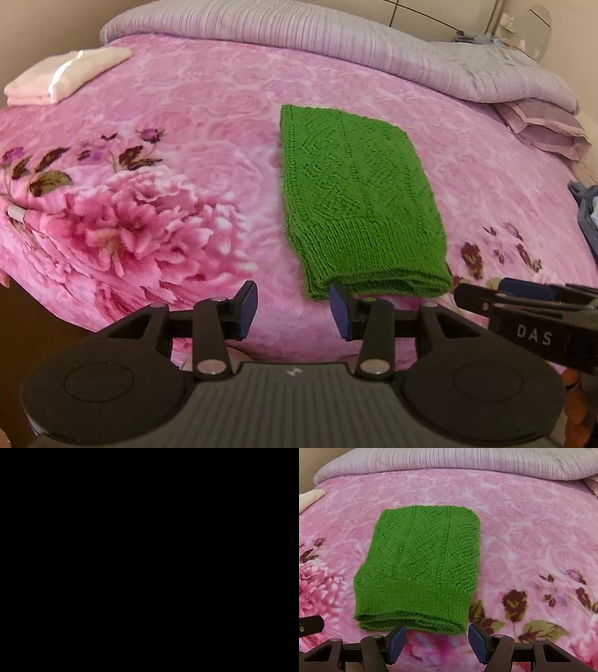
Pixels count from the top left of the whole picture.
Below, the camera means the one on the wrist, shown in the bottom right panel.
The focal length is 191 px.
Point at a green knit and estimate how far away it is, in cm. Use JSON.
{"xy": [420, 569], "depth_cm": 26.1}
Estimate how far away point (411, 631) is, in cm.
25.6
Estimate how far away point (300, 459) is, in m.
1.29
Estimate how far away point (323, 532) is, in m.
0.46
